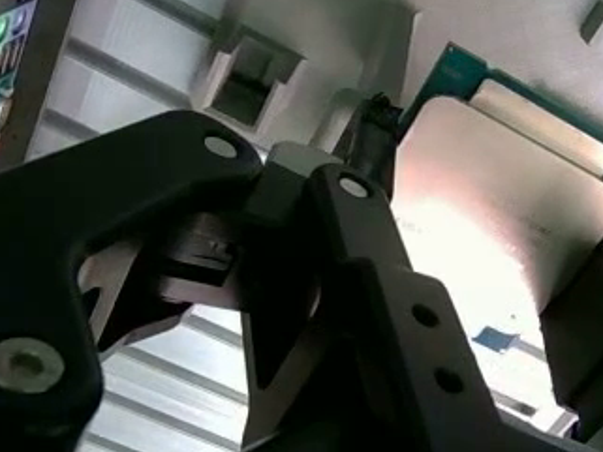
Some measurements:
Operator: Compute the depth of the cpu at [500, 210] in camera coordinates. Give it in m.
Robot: It's 0.141m away.
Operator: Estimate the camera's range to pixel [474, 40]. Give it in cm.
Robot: Close to 32.4cm.
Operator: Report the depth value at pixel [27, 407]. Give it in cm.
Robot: The depth is 6.6cm.
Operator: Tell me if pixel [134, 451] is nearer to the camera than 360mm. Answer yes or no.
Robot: no
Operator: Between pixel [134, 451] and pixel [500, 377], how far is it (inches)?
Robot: Looks like 9.4in.
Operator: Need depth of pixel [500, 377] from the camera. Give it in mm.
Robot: 420mm or so.
